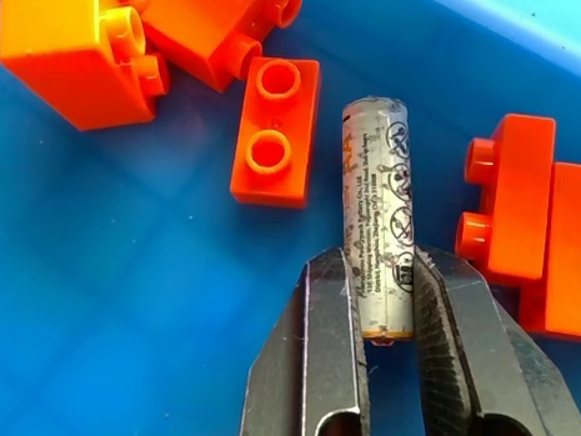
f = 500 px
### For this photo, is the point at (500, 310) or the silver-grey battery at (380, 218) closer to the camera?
The nearer to the camera, of the point at (500, 310) and the silver-grey battery at (380, 218), is the point at (500, 310).

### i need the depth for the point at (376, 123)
From where the picture was taken, the point at (376, 123) is about 10.2cm away.

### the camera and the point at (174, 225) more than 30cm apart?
no

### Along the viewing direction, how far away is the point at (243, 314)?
The point at (243, 314) is at a depth of 11.3cm.

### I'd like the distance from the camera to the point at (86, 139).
The depth of the point at (86, 139) is 12.6cm.

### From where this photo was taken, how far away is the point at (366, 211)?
The point at (366, 211) lies at roughly 9.6cm from the camera.

